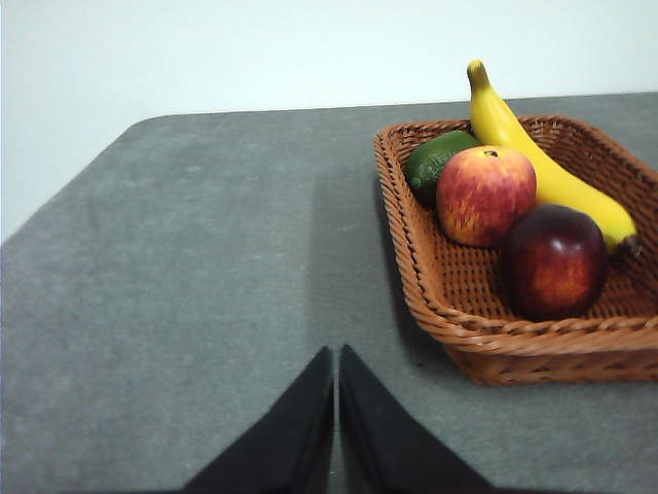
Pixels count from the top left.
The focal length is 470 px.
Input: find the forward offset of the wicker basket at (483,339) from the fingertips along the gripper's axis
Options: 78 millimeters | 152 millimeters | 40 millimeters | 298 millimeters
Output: 78 millimeters
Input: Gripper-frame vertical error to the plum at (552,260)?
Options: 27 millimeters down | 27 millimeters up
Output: 27 millimeters down
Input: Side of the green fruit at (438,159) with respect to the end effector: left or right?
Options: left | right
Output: right
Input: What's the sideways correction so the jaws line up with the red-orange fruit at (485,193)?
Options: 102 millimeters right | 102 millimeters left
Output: 102 millimeters right
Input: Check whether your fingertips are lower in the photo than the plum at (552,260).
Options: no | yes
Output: yes
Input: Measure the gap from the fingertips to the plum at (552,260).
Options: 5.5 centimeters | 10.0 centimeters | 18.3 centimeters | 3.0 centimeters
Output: 18.3 centimeters
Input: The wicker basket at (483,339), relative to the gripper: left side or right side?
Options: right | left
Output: right
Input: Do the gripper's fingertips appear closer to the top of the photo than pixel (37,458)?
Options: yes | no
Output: yes
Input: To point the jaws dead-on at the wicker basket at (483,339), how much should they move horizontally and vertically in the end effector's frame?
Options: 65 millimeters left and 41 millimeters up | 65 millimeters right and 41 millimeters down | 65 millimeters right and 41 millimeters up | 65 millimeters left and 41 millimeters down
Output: 65 millimeters right and 41 millimeters down
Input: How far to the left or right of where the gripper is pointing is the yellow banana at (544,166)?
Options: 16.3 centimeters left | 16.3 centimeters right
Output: 16.3 centimeters right
